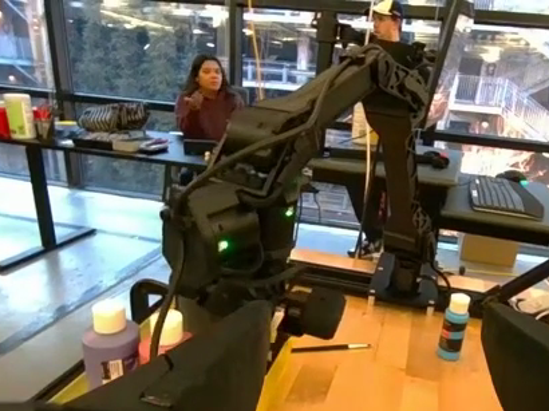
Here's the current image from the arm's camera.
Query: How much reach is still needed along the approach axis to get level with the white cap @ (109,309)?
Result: roughly 248 mm
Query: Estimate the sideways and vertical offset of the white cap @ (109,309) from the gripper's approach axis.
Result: left by 214 mm, down by 132 mm
